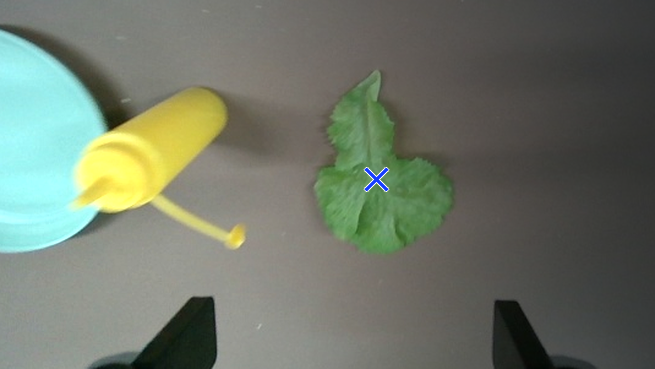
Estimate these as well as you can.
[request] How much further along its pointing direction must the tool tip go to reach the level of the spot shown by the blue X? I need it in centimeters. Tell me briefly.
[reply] Approx. 25.6 centimeters.
